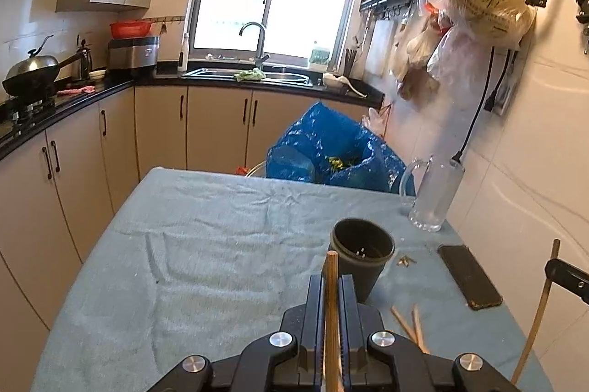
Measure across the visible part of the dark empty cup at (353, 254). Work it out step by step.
Physical size: about 7.4 cm
Edge pixels: (330, 241), (382, 271)
Size in pixels = sqrt((382 - 330)^2 + (271 - 241)^2) = 60 px
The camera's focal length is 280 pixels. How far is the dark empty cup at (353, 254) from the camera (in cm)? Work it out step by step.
Distance from the camera = focal length * physical size / size in pixels = 280 * 7.4 / 60 = 34.5 cm
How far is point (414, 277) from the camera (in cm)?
45.3
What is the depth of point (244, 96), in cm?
134.7
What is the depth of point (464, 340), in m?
0.353
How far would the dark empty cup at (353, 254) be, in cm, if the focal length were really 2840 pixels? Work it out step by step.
Distance from the camera = focal length * physical size / size in pixels = 2840 * 7.4 / 60 = 350.3 cm
